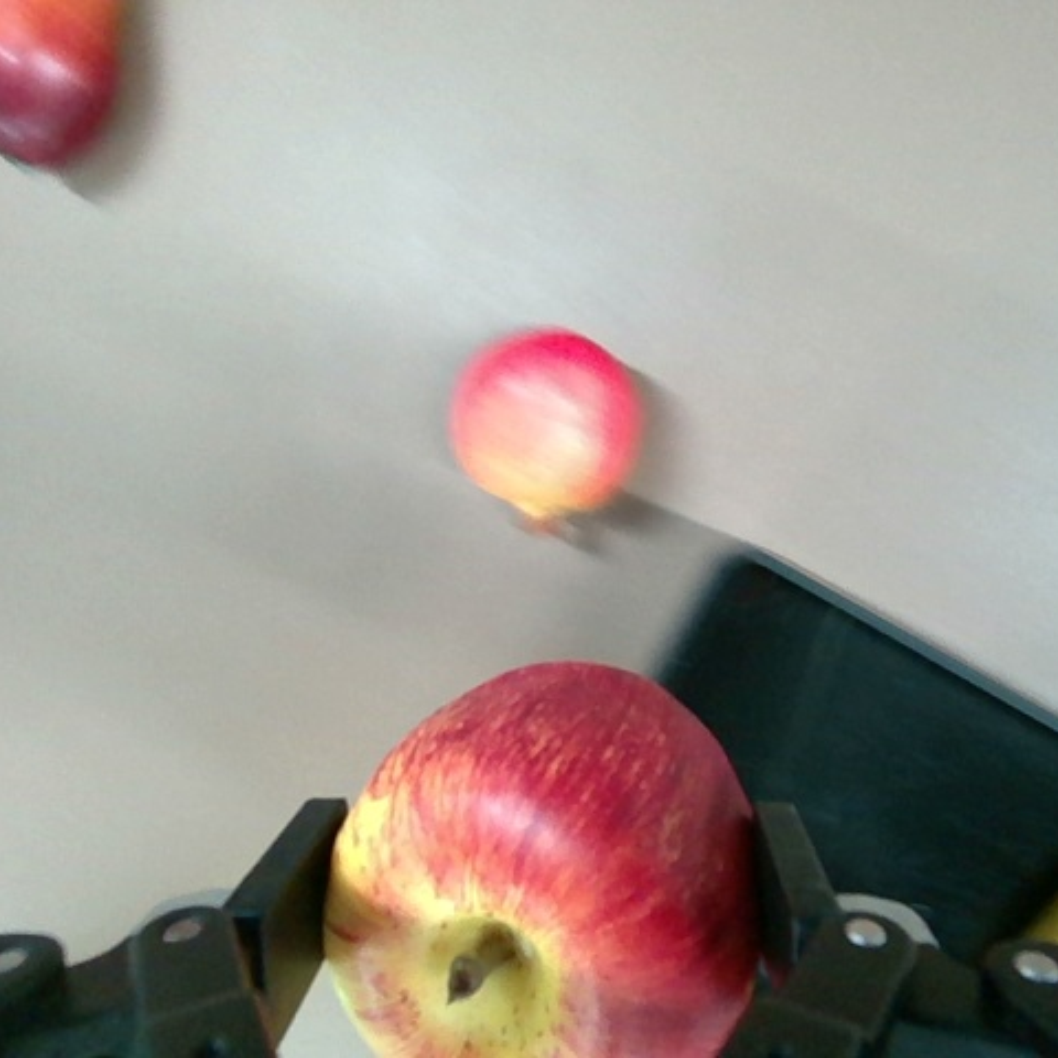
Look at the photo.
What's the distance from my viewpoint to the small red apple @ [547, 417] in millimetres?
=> The depth is 337 millimetres.
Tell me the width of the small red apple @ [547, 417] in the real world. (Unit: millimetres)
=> Maybe 80 millimetres.
